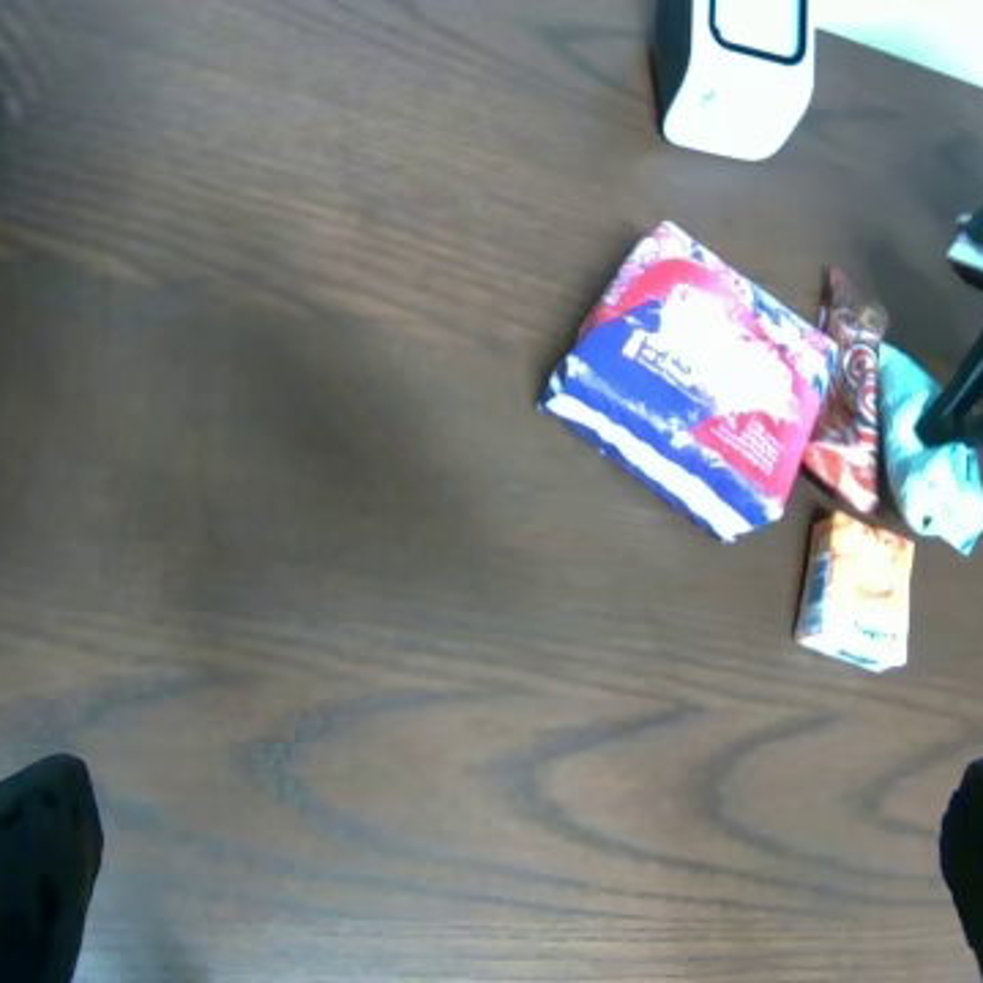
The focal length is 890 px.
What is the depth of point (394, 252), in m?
0.48
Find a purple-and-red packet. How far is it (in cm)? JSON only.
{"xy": [692, 378], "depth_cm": 46.3}
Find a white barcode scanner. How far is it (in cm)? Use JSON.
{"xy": [735, 45], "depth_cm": 52.4}
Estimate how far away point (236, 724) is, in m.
0.37
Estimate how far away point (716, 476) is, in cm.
45.9
